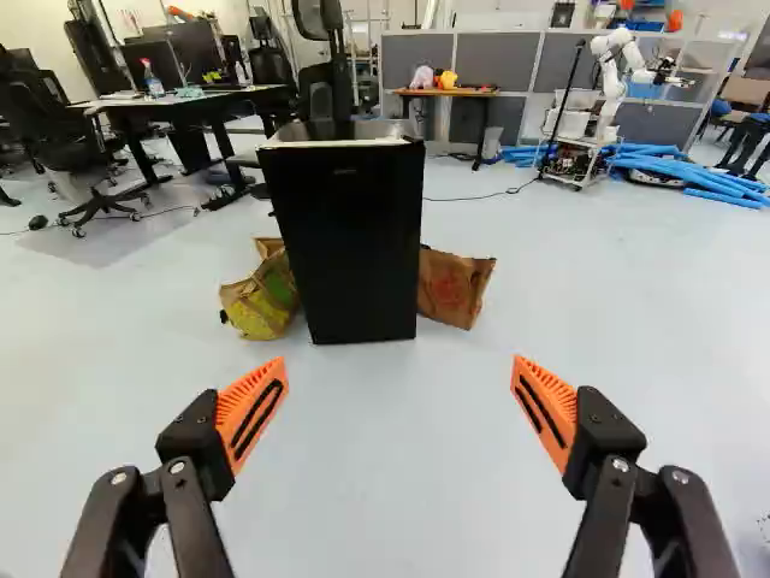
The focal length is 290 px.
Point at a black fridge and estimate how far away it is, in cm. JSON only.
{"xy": [348, 241], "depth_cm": 95.7}
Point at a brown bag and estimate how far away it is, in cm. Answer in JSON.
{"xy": [455, 290], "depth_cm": 131.3}
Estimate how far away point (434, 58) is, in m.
3.026
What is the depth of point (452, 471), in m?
0.894
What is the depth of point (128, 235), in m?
2.099
